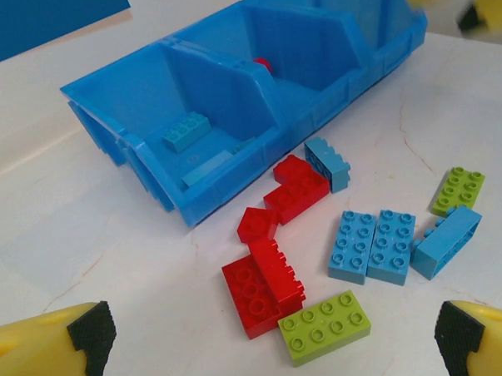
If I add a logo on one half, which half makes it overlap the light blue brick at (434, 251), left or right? Right.
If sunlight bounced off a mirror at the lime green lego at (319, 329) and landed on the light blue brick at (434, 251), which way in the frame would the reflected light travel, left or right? Right.
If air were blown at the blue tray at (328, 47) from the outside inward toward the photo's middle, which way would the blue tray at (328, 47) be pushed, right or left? Left.
